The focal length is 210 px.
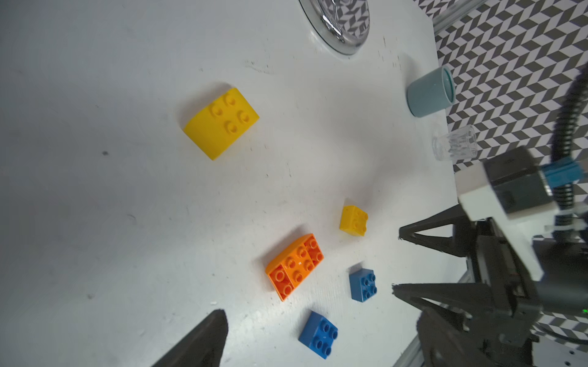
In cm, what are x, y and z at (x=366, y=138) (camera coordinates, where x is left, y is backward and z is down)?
(-12.3, -33.9, -6.9)

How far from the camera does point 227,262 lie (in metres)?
0.19

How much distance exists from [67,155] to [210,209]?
92mm

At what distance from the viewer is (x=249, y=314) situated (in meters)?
0.19

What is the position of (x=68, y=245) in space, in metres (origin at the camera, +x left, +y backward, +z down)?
(0.141, -0.139, 0.037)

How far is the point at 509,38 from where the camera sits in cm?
50.4

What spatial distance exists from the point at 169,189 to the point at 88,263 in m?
0.06

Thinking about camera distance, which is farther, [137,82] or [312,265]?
[312,265]

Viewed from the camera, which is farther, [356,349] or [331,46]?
[331,46]

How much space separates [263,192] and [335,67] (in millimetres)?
220

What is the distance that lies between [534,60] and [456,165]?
274 millimetres

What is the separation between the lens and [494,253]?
0.567ft

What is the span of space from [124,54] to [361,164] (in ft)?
0.94

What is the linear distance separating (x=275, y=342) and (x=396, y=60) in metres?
0.52

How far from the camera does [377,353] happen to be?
11.29 inches

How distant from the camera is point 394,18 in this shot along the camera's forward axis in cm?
45.5

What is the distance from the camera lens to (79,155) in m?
0.15

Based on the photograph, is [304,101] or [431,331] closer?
[431,331]

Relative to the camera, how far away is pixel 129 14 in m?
0.18

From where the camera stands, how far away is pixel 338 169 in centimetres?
29.2

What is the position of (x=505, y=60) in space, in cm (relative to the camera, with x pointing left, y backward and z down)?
(-54.7, -51.1, -30.0)

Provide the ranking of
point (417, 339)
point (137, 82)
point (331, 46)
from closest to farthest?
point (137, 82)
point (331, 46)
point (417, 339)

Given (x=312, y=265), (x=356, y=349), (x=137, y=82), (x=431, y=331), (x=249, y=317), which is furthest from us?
(x=356, y=349)
